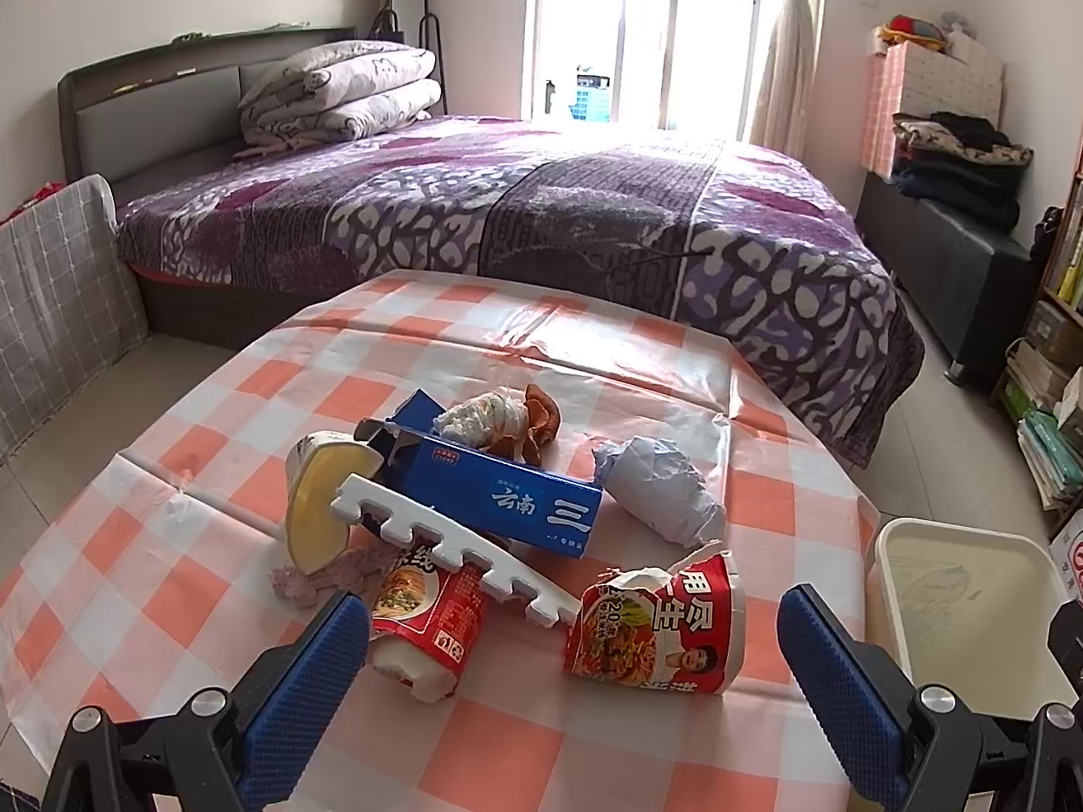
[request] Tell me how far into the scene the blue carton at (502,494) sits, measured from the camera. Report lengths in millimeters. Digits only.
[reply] 267
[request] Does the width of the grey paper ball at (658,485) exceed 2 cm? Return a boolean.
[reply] true
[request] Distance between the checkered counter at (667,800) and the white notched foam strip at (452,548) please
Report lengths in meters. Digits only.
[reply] 0.162
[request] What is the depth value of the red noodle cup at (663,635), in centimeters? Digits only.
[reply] 22.5
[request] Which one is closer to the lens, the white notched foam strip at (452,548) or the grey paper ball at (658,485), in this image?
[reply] white notched foam strip
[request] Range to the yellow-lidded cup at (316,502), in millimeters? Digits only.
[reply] 250
